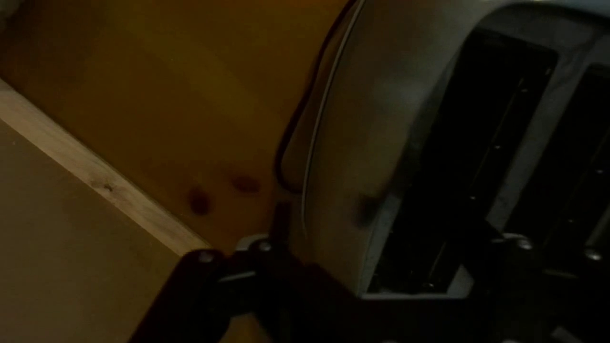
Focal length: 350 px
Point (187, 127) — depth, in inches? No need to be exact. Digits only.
13

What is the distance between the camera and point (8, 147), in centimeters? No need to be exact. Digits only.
28

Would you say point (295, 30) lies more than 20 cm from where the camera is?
yes

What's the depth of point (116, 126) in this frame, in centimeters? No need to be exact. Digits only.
33

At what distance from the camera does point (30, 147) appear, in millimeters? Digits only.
291

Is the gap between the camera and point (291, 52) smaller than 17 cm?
no

